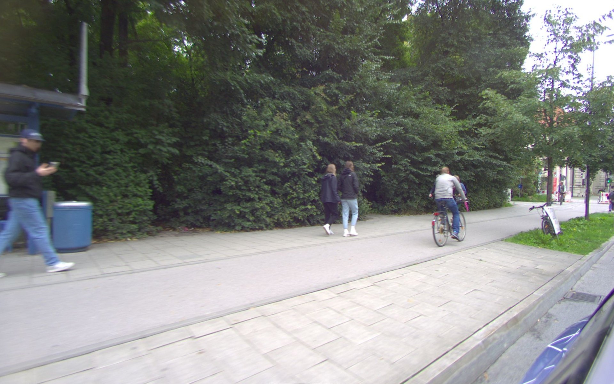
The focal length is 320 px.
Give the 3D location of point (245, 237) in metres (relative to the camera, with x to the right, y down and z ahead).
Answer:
(-1.33, 1.08, 7.28)

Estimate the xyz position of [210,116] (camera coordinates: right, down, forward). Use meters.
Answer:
(-2.37, -1.79, 8.18)

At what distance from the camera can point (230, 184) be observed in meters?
8.13

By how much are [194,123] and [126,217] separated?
301 cm

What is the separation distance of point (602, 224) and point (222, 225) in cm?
1419

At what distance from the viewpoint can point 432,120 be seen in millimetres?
14753

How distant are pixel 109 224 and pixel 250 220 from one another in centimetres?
322

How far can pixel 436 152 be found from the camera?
1452cm

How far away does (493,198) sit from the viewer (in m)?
18.2

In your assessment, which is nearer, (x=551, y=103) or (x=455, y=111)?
(x=551, y=103)

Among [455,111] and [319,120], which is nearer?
[319,120]

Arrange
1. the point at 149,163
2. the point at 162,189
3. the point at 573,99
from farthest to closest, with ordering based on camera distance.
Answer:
the point at 573,99 → the point at 162,189 → the point at 149,163

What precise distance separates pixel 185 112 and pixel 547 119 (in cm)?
1063

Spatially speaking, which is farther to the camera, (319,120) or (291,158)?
(319,120)

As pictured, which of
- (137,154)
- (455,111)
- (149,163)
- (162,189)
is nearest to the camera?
(137,154)

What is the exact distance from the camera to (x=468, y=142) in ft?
52.8

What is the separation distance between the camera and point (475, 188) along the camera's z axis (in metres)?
17.3

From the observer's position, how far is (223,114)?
28.0ft

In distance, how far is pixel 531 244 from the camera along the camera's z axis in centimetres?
744

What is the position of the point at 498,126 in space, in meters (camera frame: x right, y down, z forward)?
(5.12, -1.57, 8.34)

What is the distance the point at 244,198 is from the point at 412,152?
855 cm

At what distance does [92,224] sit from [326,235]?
5.09 metres

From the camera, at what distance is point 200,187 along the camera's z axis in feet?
27.5
